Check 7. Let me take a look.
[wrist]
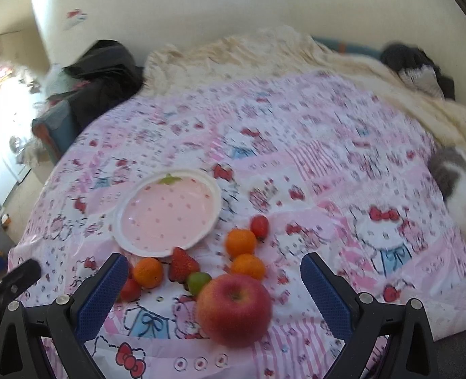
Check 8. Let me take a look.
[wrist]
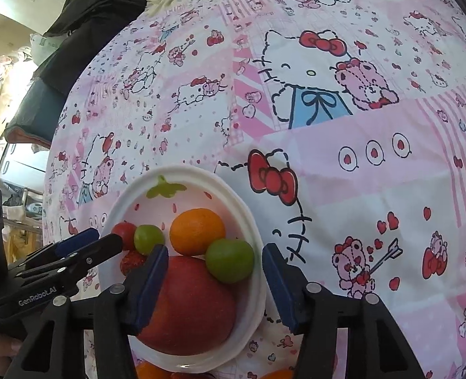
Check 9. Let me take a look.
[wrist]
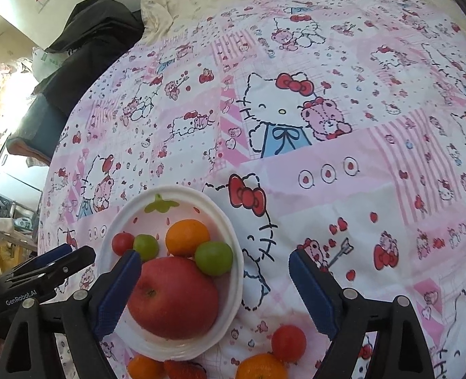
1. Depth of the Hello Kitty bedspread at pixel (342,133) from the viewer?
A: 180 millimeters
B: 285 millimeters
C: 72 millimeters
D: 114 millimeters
A: 180 millimeters
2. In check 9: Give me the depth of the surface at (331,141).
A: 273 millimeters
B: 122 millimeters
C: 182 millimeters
C: 182 millimeters
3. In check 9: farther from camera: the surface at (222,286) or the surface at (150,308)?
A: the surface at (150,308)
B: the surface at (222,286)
B: the surface at (222,286)
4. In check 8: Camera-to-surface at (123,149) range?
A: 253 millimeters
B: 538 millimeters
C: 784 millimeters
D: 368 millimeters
A: 253 millimeters
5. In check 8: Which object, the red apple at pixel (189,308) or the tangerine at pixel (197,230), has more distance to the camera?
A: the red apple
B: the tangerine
B: the tangerine
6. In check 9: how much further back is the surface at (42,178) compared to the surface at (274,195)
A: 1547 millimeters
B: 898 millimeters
A: 1547 millimeters
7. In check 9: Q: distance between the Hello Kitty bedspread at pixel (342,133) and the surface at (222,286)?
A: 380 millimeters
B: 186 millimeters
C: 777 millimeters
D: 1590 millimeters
B: 186 millimeters
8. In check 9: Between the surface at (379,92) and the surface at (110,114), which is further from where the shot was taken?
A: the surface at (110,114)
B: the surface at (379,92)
A: the surface at (110,114)
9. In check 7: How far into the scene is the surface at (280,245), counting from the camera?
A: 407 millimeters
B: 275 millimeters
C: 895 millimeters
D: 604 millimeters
B: 275 millimeters
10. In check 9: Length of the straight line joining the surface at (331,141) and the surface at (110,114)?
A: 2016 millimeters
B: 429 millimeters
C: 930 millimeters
B: 429 millimeters
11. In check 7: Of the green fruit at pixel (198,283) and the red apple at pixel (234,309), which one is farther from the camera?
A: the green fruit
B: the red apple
A: the green fruit
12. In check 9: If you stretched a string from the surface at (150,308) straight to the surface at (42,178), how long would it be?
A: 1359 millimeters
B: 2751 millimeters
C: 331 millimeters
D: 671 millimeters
B: 2751 millimeters
